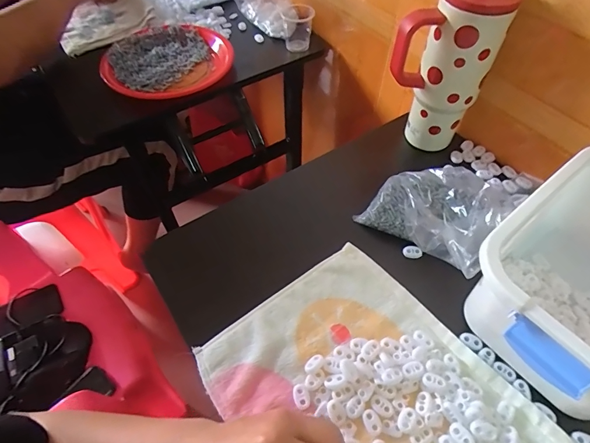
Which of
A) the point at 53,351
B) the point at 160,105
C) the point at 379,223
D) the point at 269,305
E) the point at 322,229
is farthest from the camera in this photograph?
the point at 53,351

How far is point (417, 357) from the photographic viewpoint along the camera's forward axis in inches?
14.70

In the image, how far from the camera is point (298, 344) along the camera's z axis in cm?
39.2

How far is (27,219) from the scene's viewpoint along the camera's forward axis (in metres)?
0.88

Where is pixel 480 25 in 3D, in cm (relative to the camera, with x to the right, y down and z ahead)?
(20.6, -21.9, 41.7)

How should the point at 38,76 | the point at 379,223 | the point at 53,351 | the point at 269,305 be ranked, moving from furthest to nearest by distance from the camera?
the point at 53,351
the point at 38,76
the point at 379,223
the point at 269,305

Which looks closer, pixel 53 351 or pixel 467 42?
pixel 467 42

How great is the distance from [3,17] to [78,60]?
0.440ft

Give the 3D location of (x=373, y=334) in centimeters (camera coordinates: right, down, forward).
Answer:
(8.4, 12.1, 40.2)

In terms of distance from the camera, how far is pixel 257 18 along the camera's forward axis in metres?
0.82

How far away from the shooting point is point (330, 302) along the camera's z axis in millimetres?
421

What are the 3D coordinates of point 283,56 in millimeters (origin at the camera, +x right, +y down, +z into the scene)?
(-24, -334, 760)

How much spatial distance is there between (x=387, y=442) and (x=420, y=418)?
3.6 cm

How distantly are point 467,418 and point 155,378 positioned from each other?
0.68 m

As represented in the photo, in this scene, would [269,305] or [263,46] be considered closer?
[269,305]

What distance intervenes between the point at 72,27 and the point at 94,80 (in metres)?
0.17

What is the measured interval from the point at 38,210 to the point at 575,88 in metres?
1.03

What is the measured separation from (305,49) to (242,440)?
0.72 metres

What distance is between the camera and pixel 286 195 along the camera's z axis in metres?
0.50

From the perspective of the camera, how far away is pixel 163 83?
67.8cm

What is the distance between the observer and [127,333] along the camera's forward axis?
2.848 ft

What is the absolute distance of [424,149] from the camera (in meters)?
0.57

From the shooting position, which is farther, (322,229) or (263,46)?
(263,46)
